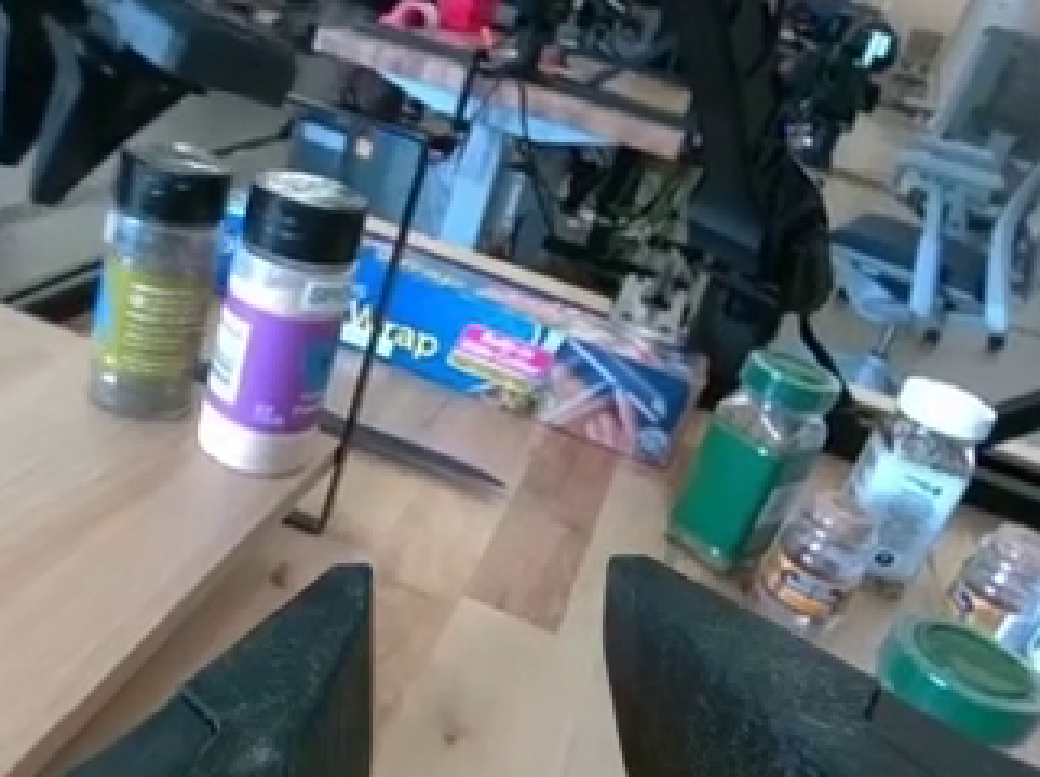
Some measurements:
**Question:** If the dark-lidded jar were pushed directly toward the centre of the photo, which way would it move in the image, left or right?
**Answer:** Right

**Question:** If this image were projected onto a see-through screen, is the dark-lidded jar on the right or left for viewers behind the screen?
**Answer:** Right

